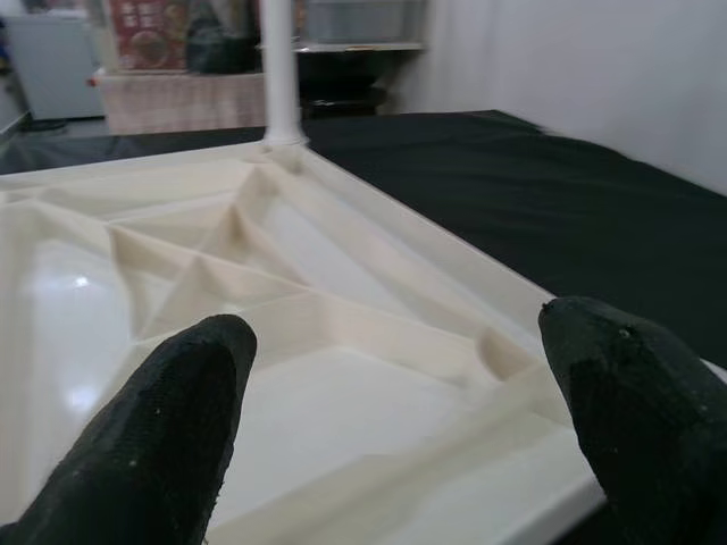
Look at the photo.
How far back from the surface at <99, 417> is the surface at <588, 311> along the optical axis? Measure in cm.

2.2 cm, approximately.

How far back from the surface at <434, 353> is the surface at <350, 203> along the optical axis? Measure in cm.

15.8 cm, approximately.

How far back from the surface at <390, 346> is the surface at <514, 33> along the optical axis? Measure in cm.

57.7 cm, approximately.

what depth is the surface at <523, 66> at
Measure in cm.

78.7 cm.

